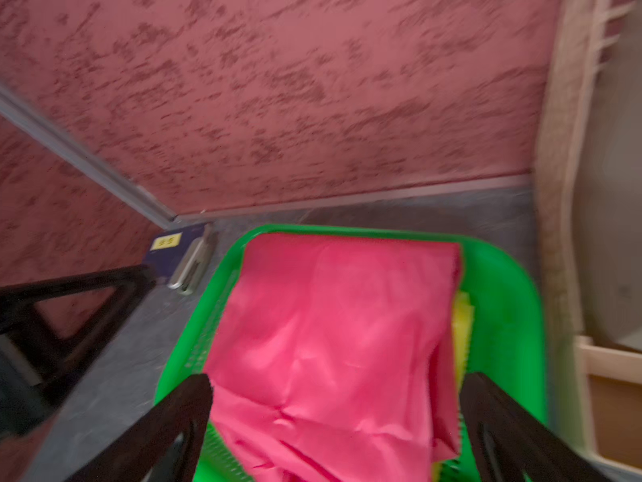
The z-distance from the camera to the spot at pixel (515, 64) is 285mm.
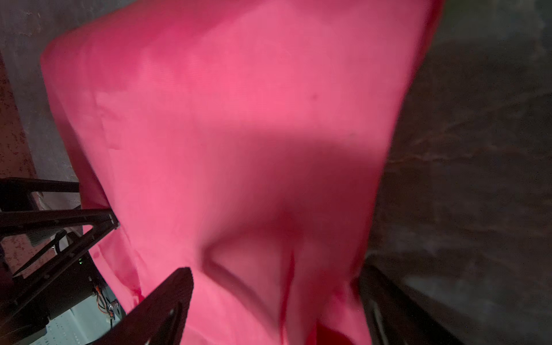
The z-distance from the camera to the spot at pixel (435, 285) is 84mm.
